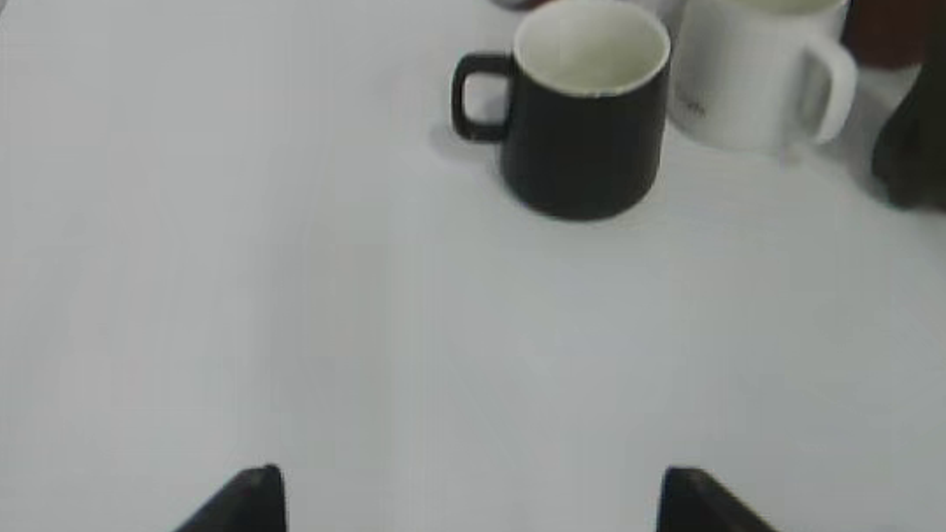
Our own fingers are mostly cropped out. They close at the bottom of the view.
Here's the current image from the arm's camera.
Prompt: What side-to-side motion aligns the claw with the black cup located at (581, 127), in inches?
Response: 2.4 in right

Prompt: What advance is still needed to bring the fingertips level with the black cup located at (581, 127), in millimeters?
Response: 331 mm

